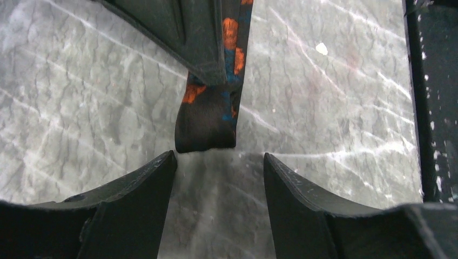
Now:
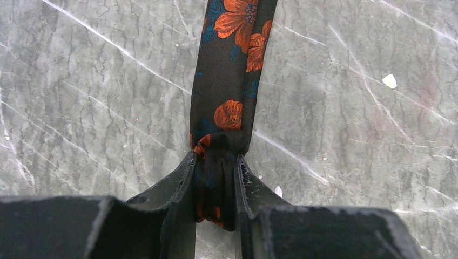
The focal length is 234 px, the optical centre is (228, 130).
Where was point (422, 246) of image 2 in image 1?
[365, 183]
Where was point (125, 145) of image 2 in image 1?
[81, 104]
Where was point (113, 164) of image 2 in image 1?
[67, 122]
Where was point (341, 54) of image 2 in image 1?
[281, 28]
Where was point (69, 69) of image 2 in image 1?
[28, 37]
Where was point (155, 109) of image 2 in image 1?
[114, 72]
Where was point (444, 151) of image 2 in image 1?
[371, 101]
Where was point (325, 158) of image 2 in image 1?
[274, 110]
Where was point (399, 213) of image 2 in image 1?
[342, 155]
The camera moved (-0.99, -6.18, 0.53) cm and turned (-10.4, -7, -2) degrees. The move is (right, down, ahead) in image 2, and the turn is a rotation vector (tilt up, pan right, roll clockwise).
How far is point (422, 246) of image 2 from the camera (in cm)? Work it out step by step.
Same point in image 1: (365, 183)
Lens distortion: small
Corrected for the turn = (365, 183) rotated by (10.4, 7, 2) degrees = (401, 148)
Disparity in y = 148 - 246 = -98 px
Pixels from centre = 148 - 130 = 18 px
Depth = (focal length × move down - pixels from centre × move ahead) / disparity = (234 × (-6.18) - 18 × 0.53) / (-98) = (-1446.12 - 9.54) / (-98) = -1455.66 / (-98) = 14.9 cm
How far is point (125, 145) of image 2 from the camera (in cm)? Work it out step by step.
Same point in image 1: (81, 104)
Lens distortion: small
Corrected for the turn = (81, 104) rotated by (10.4, 7, 2) degrees = (115, 58)
Disparity in y = 58 - 145 = -87 px
Pixels from centre = 58 - 130 = -72 px
Depth = (focal length × move down - pixels from centre × move ahead) / disparity = (234 × (-6.18) - (-72) × 0.53) / (-87) = (-1446.12 - (-38.16)) / (-87) = -1407.96 / (-87) = 16.2 cm
